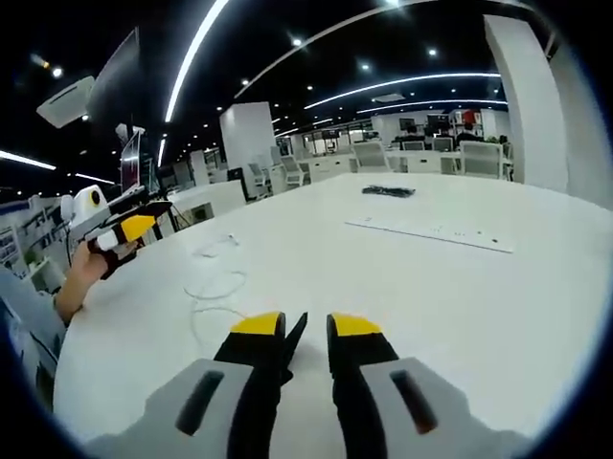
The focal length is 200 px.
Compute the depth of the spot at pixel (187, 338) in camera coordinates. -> Approximately 159 mm.
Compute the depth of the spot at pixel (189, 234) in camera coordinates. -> Approximately 511 mm.
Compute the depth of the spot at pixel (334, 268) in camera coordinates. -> Approximately 253 mm.
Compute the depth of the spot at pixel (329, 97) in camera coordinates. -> Approximately 4738 mm.
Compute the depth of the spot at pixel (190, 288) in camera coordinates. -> Approximately 252 mm.
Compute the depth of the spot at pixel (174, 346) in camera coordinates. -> Approximately 147 mm.
